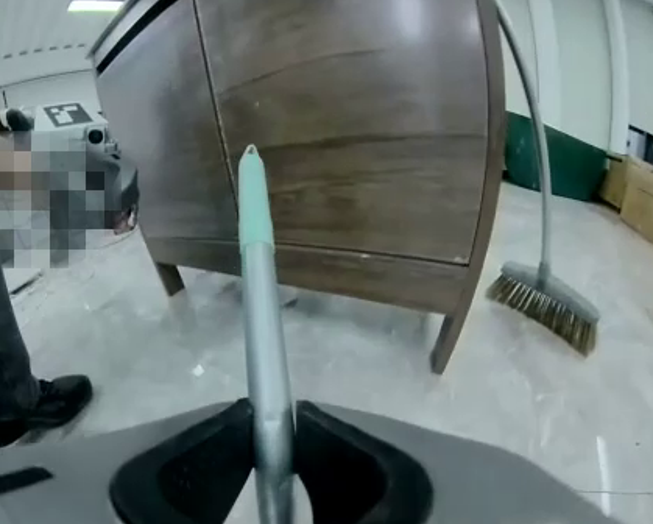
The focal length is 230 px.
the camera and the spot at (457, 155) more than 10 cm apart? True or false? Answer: True.
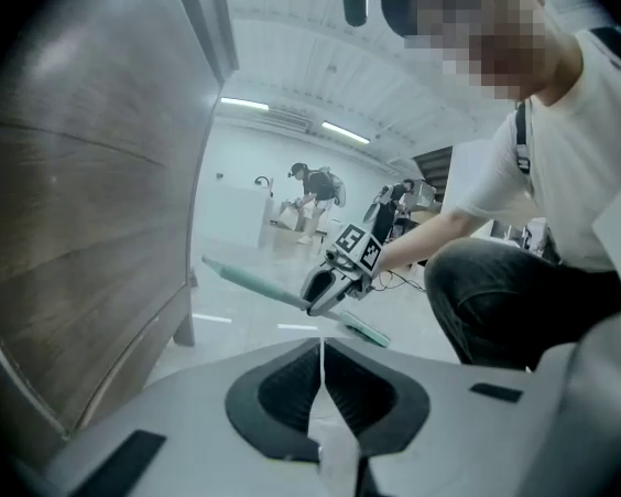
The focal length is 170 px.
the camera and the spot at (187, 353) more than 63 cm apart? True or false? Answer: False.
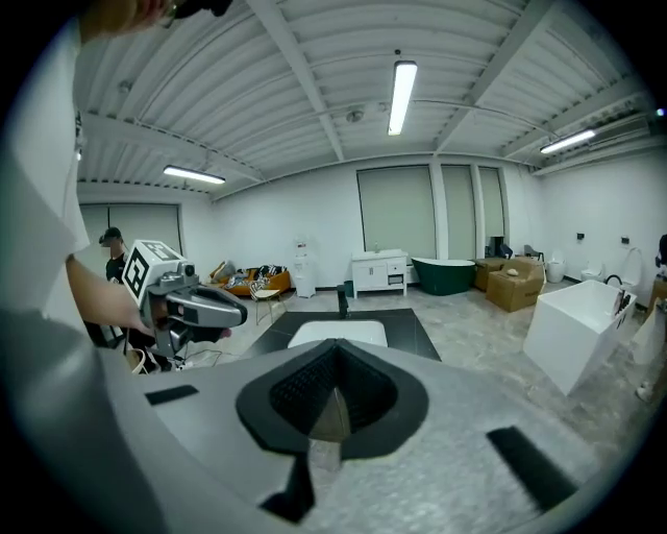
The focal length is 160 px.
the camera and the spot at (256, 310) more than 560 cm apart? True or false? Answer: False.
